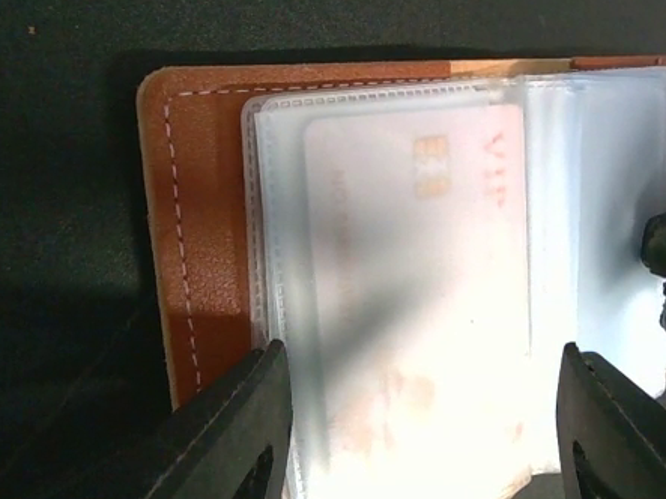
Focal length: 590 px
If we only count the gripper's forward direction, how far is the white VIP card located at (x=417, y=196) from the fingertips, in mm? Number only.
=> 24
Based on the hand-eye camera, up or down to aim at the white VIP card?
=> up
